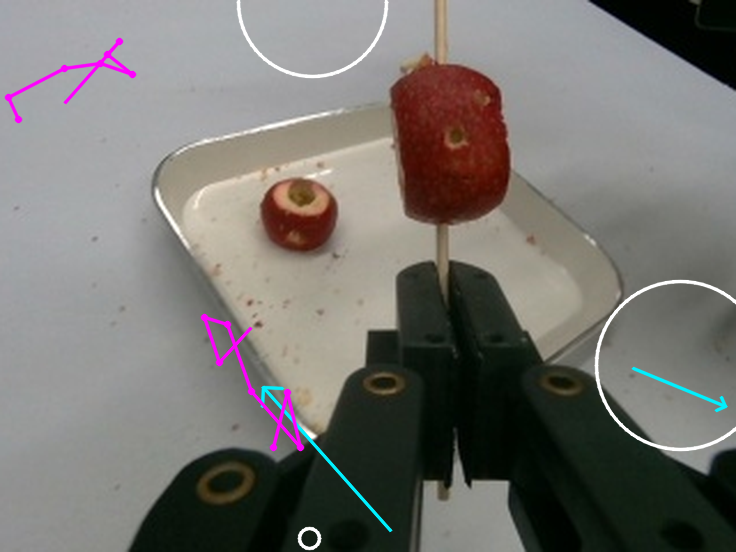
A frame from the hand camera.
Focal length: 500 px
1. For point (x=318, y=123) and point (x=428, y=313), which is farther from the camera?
point (x=318, y=123)
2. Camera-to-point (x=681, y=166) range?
approx. 31.1 cm
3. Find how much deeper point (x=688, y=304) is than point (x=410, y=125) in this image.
approx. 14.9 cm
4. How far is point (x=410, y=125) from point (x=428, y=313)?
approx. 3.1 cm
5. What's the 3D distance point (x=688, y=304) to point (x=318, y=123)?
approx. 19.3 cm
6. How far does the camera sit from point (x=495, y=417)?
approx. 7.4 cm
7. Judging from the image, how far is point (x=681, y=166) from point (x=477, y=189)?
approx. 30.4 cm
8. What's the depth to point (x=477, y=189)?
approx. 7.7 cm
